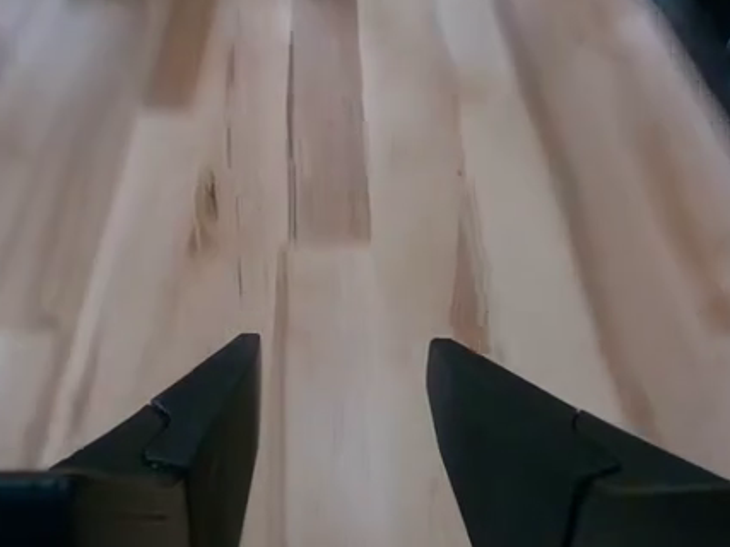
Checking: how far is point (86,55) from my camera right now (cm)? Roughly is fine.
35 centimetres
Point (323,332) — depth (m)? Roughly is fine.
0.24 metres
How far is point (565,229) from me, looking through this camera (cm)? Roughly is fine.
27 centimetres
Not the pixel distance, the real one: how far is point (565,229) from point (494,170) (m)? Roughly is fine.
0.05 metres
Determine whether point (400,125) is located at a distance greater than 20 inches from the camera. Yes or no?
no
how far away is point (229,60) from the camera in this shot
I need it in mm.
348 millimetres
